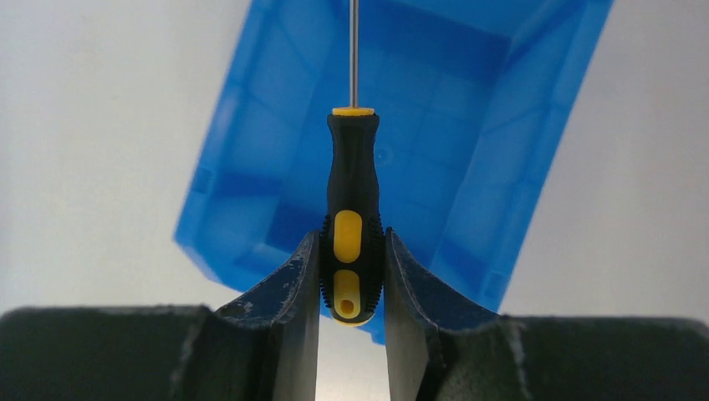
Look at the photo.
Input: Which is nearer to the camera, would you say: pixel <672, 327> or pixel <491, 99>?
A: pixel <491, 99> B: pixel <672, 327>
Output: B
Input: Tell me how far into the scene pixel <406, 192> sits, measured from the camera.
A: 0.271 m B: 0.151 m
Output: A
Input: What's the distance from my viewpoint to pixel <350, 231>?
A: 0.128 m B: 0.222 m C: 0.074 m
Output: A
